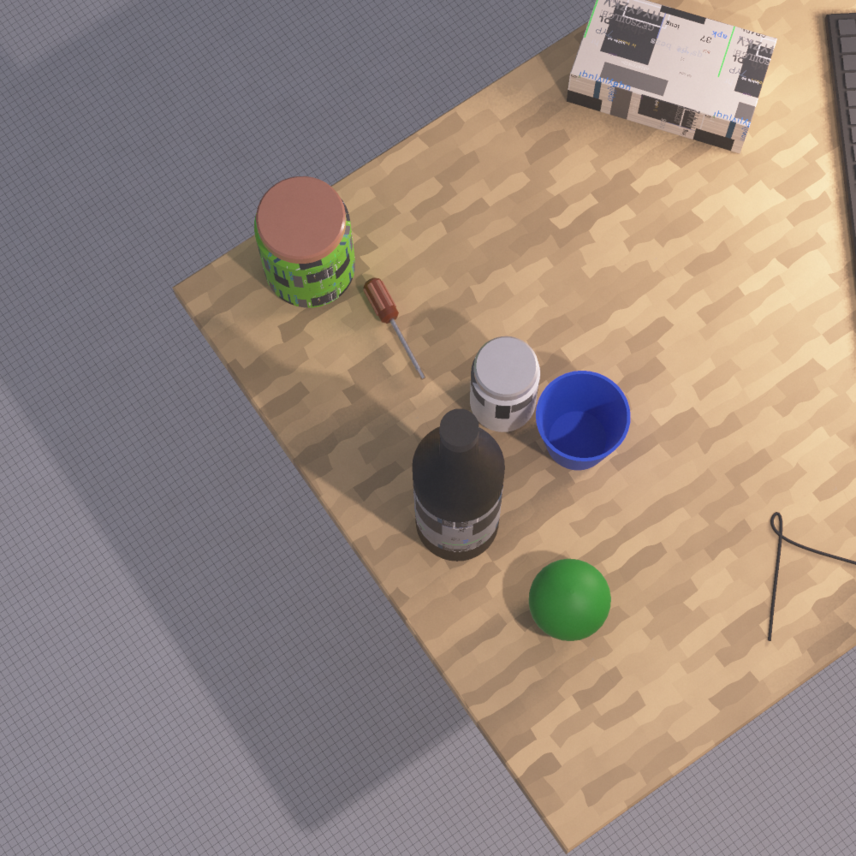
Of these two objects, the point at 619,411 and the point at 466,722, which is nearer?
the point at 619,411

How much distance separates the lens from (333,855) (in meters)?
2.295

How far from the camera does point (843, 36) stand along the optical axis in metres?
1.860

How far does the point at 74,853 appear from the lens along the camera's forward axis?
90.50 inches

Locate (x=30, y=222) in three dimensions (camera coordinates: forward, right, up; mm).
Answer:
(2529, -525, 271)

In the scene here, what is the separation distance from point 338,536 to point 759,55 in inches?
34.78

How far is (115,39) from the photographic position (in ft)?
8.540

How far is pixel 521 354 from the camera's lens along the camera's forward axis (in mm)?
1672

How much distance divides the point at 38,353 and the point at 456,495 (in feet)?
3.574

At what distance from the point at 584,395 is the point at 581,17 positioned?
3.349 ft

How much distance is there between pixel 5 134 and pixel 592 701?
129.2 centimetres

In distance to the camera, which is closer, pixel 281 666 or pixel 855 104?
pixel 855 104

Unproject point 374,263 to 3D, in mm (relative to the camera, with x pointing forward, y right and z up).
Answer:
(1813, -51, 156)

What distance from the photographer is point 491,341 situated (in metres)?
1.676

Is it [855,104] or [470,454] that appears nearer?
[470,454]

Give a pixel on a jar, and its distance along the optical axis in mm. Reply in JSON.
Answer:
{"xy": [504, 383], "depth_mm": 1665}

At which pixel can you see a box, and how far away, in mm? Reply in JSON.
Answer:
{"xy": [671, 70], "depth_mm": 1800}

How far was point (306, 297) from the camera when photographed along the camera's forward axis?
5.800ft

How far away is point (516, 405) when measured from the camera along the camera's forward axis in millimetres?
1683
